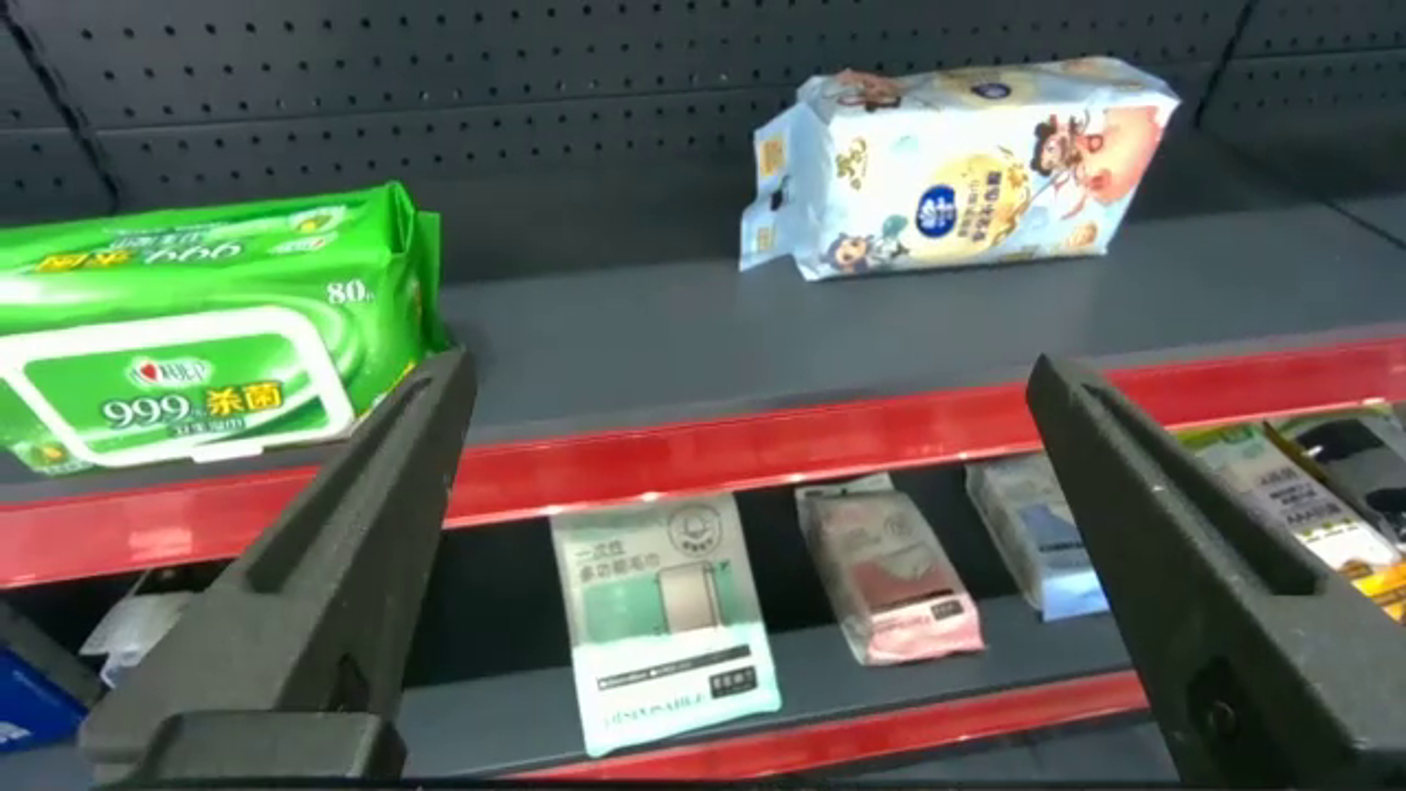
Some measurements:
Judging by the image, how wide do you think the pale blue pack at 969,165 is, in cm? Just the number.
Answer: 10.9
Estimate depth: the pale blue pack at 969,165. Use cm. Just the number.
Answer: 40.3
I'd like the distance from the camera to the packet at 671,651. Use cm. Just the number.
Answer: 65.0
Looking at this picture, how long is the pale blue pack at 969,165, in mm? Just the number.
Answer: 230
